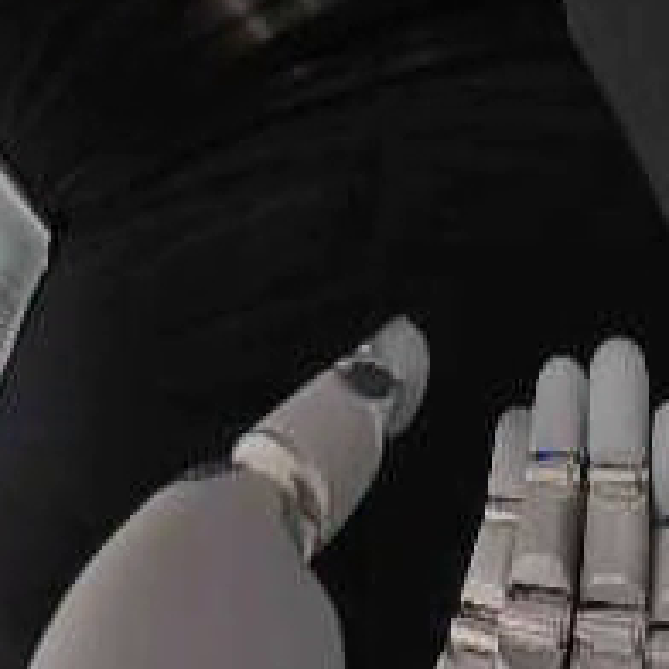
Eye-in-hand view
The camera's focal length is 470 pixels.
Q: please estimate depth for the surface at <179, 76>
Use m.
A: 1.419 m
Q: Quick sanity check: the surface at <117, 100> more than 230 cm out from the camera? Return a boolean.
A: false
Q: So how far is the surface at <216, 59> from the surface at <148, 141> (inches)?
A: 15.9 in
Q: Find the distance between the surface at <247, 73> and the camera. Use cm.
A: 138.1 cm
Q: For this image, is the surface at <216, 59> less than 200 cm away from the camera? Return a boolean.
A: true
